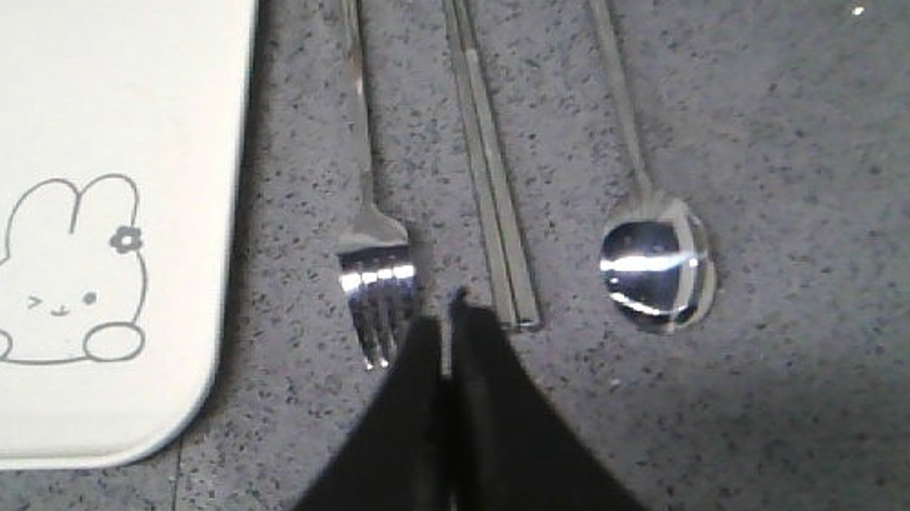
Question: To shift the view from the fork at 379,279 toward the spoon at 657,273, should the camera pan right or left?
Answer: Right.

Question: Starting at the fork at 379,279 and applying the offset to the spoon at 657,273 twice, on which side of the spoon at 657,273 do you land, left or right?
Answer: Right.

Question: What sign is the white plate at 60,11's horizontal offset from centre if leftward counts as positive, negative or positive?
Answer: Positive.

